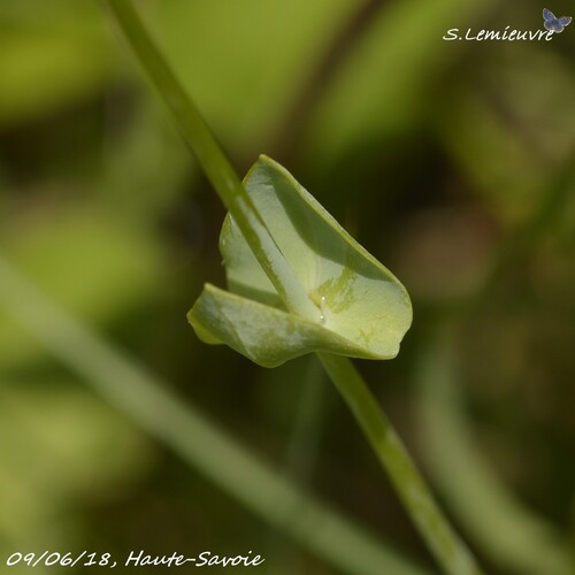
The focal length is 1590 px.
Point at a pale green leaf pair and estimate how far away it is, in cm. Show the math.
Pixel: (317, 269)
Edge pixels: (221, 237), (400, 340)
Span in pixels = sqrt((400 - 221)**2 + (340 - 237)**2) = 207 px
True span ~ 2.0 cm
Depth = focal length * true span / span in pixels = 1590 * 2.0 / 207 = 15.4 cm
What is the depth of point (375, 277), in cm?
15.3
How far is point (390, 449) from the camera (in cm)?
16.9
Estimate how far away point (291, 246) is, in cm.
15.8
